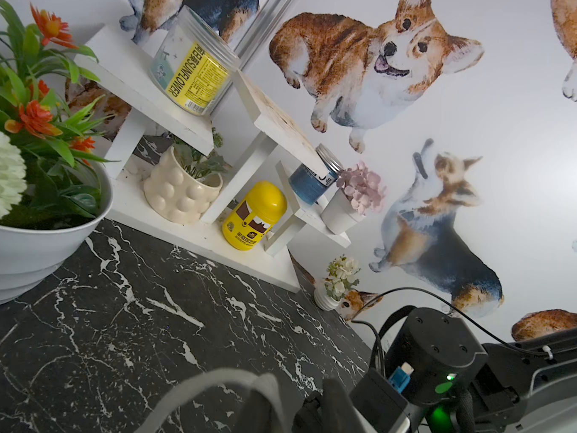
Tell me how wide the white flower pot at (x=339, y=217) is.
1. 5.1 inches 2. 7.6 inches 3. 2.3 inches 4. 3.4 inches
3
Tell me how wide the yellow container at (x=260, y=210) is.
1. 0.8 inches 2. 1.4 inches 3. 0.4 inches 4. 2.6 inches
4
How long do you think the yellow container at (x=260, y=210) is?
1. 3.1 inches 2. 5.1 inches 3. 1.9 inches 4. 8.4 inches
2
